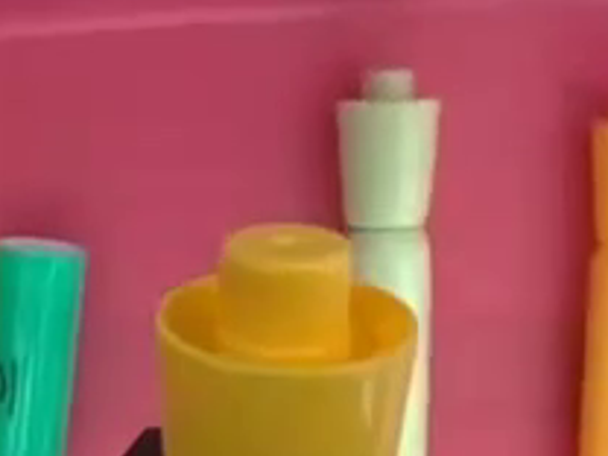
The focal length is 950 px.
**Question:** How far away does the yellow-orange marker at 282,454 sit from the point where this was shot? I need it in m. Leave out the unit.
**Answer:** 0.068

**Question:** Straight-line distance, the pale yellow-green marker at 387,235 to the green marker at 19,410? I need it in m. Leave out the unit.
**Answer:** 0.076

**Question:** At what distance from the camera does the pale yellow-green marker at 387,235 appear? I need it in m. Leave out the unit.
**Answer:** 0.182

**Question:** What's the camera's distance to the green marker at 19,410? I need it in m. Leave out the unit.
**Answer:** 0.168

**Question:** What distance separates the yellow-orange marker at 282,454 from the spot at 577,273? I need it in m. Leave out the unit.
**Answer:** 0.148

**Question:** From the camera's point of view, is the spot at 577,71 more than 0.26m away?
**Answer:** No.

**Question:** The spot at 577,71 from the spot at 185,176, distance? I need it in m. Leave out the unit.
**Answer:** 0.079

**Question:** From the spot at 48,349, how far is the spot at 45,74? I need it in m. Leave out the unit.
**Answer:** 0.053

